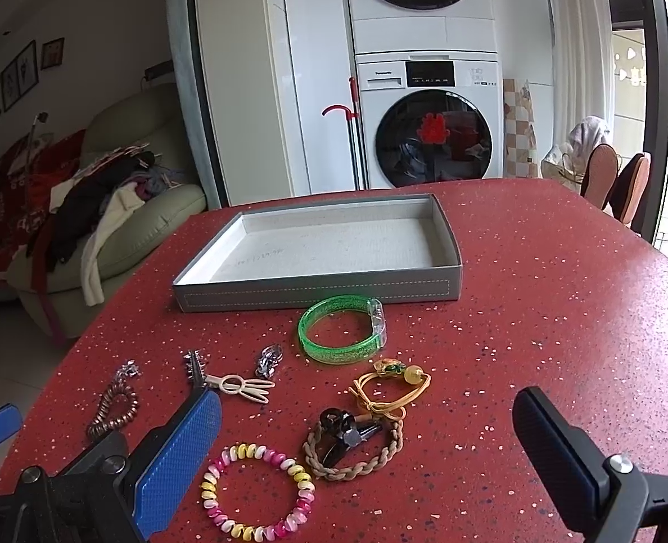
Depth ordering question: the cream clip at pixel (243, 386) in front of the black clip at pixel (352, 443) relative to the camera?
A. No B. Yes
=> A
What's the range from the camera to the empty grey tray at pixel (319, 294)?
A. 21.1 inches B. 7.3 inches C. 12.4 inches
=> C
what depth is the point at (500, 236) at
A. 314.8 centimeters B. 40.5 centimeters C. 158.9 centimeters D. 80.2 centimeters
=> B
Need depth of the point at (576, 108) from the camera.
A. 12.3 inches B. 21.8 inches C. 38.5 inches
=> C
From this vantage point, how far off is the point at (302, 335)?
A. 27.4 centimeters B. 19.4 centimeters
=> A
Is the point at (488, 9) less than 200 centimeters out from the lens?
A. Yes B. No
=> A
